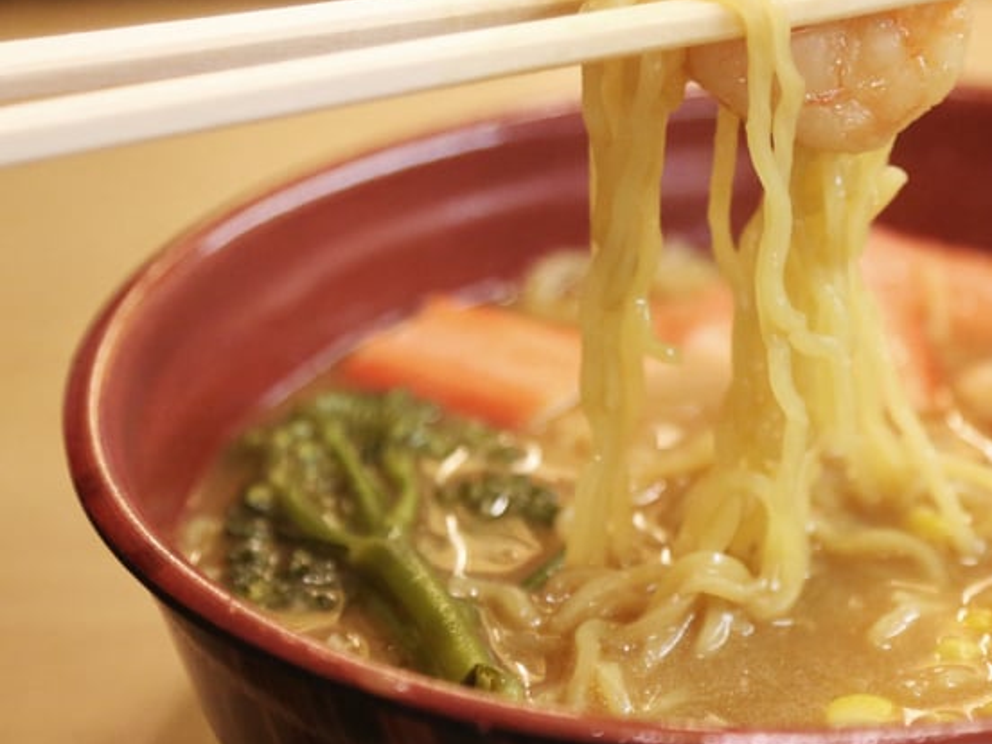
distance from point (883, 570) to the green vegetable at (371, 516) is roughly 7.5 centimetres
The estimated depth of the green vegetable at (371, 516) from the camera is 39.5 centimetres.
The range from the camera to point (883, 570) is 38.2 centimetres.
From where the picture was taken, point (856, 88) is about 34.7 centimetres away.
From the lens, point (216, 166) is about 56.2 centimetres away.
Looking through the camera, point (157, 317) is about 38.7 centimetres away.
